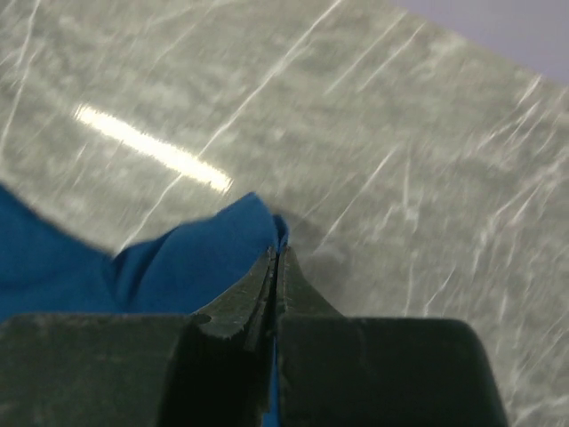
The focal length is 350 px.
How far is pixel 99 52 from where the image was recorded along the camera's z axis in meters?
0.279

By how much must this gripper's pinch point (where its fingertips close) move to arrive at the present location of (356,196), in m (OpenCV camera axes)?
(0.056, -0.030, 0.121)

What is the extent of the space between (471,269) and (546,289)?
2.31 inches

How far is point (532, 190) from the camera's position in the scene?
0.267 meters

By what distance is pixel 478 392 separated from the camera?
3.0 centimetres

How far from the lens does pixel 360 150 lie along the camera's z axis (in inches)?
10.67

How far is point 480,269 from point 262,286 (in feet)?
0.747

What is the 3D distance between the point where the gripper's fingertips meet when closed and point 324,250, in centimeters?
12.5

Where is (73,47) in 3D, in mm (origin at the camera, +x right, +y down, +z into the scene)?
(-176, -133, 280)

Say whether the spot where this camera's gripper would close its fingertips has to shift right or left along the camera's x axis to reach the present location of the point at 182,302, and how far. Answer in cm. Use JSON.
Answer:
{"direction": "left", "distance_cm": 7.5}

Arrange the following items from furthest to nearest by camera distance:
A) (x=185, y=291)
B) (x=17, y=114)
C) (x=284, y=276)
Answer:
(x=17, y=114), (x=185, y=291), (x=284, y=276)

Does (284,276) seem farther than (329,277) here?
No

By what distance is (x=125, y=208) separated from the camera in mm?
275

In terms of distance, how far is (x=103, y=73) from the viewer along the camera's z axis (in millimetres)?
278

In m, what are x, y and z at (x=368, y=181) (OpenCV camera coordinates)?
(0.060, -0.023, 0.270)

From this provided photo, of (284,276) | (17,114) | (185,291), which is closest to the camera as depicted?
(284,276)

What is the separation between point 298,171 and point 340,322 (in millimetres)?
242

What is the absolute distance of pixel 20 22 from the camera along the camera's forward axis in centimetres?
28.1

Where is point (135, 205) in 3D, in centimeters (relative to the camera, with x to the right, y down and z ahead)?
(-12.3, -0.5, 27.5)

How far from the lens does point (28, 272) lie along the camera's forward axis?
27.6cm

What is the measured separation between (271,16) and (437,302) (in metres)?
0.258

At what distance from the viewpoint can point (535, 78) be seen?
26.9 cm

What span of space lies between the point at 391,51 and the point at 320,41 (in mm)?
56

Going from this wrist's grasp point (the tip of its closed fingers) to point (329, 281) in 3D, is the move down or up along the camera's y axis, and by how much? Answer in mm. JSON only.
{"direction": "down", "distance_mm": 35}

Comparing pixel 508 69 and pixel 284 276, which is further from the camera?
pixel 508 69

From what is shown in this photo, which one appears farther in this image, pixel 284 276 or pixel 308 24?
pixel 308 24

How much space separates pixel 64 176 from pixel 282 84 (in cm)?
18.8
